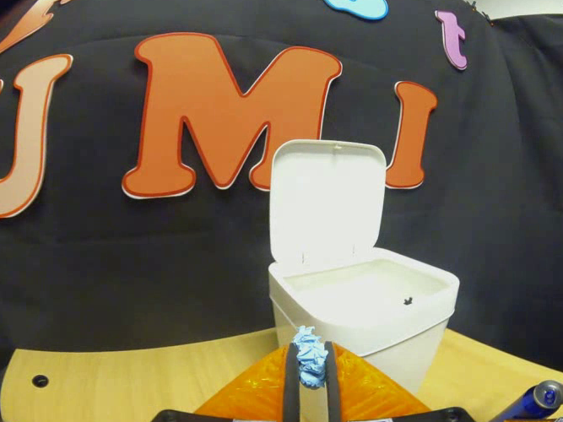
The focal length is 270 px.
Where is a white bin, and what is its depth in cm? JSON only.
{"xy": [353, 289], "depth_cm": 43.3}
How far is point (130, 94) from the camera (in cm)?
28.7
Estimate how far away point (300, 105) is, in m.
0.442
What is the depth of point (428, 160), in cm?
65.5
